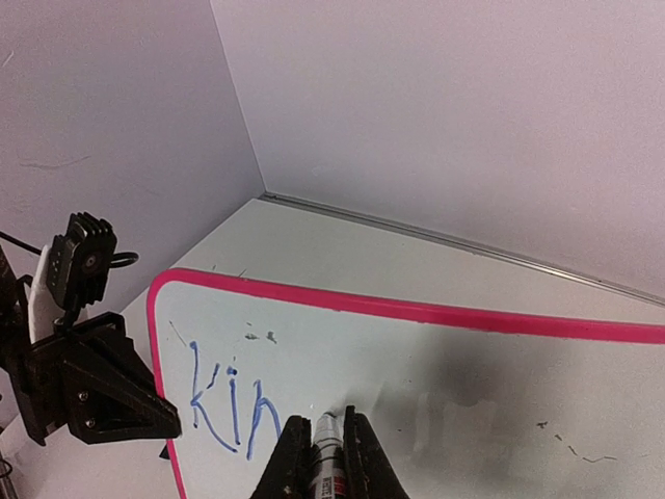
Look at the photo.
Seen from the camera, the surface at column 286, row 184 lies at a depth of thirty inches.
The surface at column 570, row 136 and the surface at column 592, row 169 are two inches apart.
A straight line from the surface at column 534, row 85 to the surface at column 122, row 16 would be twenty-four inches long.
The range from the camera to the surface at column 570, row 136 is fourteen inches.
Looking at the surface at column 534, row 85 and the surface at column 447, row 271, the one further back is the surface at column 447, row 271.
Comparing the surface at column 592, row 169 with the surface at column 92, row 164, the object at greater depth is the surface at column 92, row 164.
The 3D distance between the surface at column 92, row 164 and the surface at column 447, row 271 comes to twenty-three inches.
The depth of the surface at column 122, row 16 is seventeen inches.
